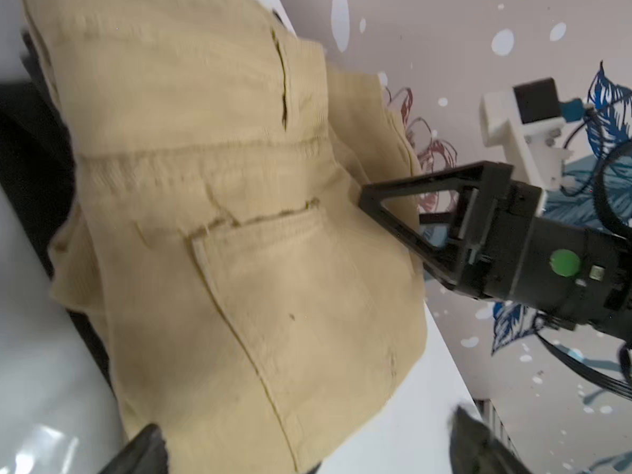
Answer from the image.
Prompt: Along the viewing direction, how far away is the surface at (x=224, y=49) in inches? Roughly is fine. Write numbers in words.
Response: Six inches.

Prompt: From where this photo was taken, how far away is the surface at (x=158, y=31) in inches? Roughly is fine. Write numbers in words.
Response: Five inches.

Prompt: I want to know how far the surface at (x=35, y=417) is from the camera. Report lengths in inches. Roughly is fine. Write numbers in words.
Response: Five inches.

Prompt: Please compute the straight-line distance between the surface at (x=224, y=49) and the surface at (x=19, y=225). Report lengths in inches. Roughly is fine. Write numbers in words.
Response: Four inches.

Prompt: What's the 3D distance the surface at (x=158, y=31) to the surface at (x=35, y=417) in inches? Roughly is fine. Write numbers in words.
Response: Six inches.

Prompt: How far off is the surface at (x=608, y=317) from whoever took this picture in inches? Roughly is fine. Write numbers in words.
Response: Eight inches.

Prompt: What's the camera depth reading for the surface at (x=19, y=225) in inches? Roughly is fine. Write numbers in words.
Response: Six inches.

